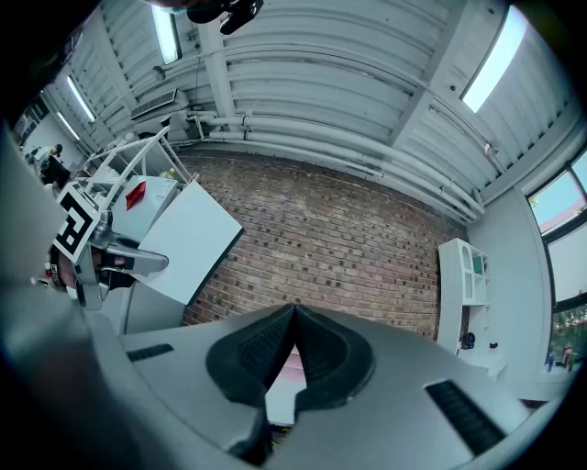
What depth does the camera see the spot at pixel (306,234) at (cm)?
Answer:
114.5 centimeters
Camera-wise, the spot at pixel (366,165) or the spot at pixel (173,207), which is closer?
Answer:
the spot at pixel (173,207)
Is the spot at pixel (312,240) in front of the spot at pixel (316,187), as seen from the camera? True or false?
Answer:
true
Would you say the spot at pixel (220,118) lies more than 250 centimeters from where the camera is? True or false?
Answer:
false
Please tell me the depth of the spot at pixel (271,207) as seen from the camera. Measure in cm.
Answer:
122.2 centimeters
